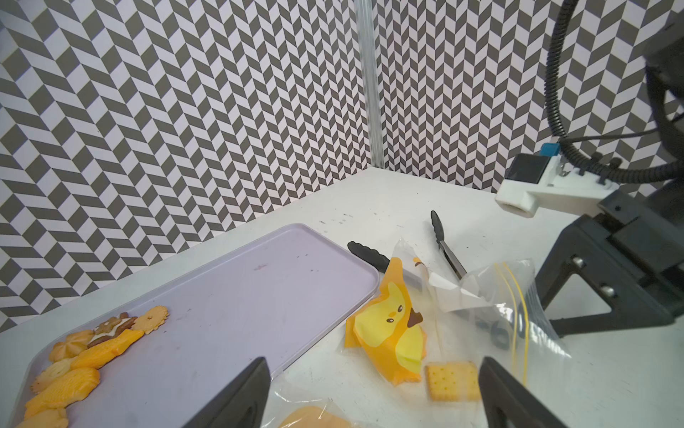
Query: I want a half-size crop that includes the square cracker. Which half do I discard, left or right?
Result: left
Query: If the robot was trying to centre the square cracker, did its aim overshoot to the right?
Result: no
